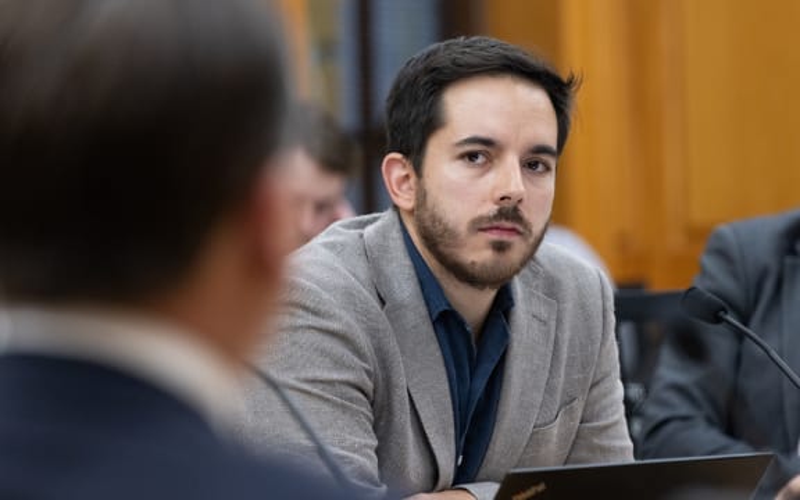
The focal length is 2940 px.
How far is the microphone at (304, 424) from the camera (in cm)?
261.1
